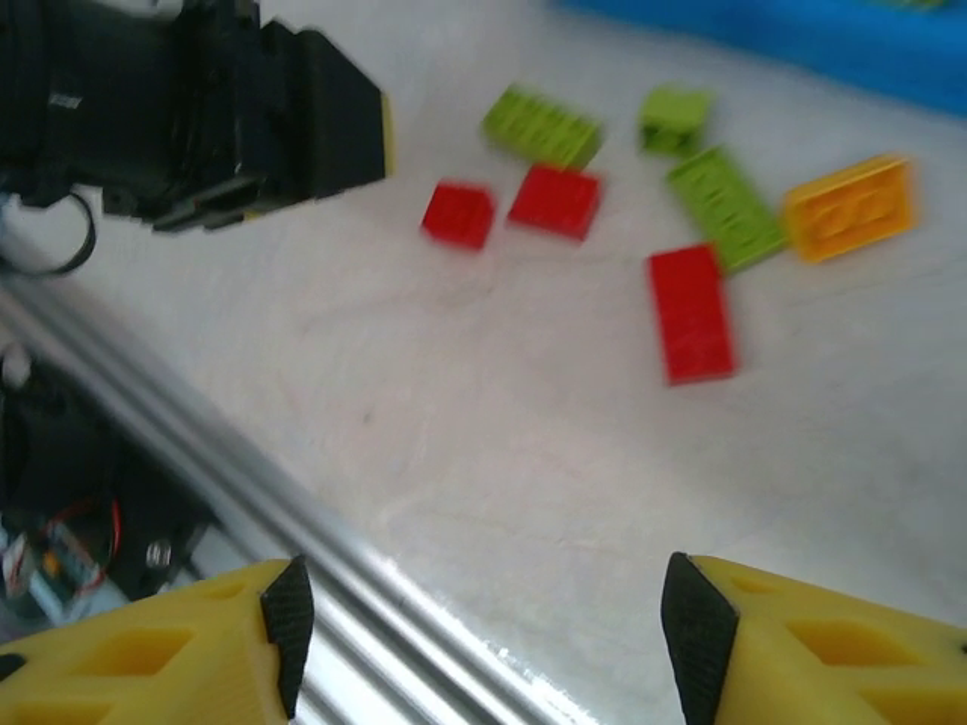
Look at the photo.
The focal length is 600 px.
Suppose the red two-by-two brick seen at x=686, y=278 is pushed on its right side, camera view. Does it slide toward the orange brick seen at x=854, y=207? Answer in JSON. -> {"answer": "no"}
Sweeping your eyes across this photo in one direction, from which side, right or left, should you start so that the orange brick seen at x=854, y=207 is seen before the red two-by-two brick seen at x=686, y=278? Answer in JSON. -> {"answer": "right"}
